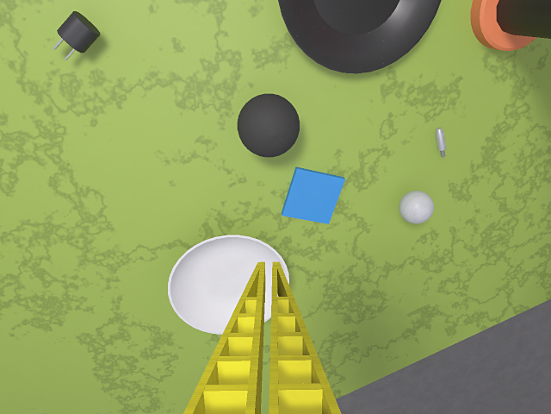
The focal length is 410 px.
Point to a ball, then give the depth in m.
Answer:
(268, 125), 0.406 m

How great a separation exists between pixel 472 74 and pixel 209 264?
39.7 centimetres

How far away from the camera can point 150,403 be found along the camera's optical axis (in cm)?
63.1

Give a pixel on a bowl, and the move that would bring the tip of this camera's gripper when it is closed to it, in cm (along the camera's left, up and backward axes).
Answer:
[219, 279], offset (7.3, -7.2, -39.2)

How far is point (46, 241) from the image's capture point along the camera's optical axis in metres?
0.489

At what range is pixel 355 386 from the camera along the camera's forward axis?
0.694m

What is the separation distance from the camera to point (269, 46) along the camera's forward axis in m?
0.436

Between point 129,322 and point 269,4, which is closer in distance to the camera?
point 269,4

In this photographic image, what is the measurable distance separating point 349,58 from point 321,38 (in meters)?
0.038

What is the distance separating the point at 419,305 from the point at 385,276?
0.090 metres

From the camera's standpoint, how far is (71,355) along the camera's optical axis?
56.7cm

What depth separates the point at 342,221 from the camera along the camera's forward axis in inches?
21.51

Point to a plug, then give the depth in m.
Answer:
(77, 33), 0.377 m

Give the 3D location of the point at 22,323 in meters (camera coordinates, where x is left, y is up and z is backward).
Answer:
(0.327, -0.151, -0.532)

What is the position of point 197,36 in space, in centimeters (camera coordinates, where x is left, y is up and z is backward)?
(8.0, 17.4, -42.0)

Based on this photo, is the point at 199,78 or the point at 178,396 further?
the point at 178,396

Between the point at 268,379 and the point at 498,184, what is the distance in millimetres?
448

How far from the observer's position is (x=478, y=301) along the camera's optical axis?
0.655m

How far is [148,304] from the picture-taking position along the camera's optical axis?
0.552m

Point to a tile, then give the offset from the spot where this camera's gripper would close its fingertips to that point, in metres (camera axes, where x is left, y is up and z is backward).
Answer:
(312, 195), offset (-0.049, 0.040, -0.357)

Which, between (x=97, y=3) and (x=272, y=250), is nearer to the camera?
(x=97, y=3)
